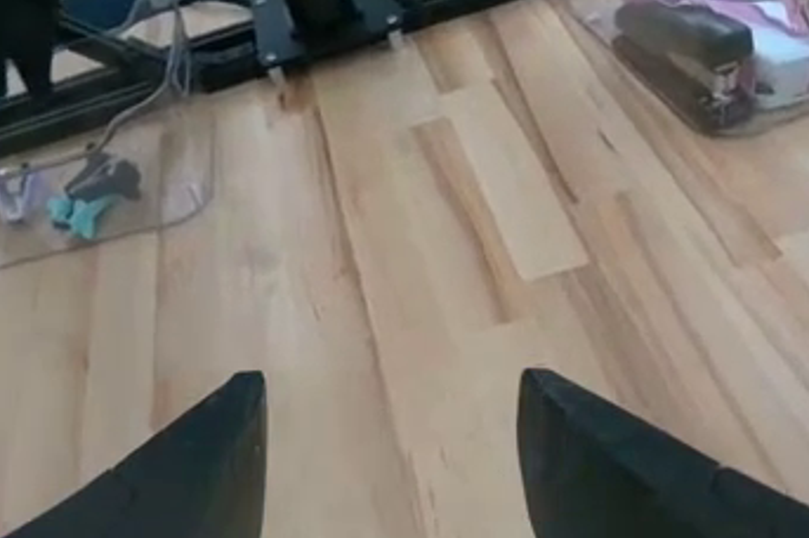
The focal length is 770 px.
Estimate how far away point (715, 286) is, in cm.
41.9
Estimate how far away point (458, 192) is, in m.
0.520
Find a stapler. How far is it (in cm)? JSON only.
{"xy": [680, 43], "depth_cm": 50.0}
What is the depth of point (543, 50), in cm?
60.8
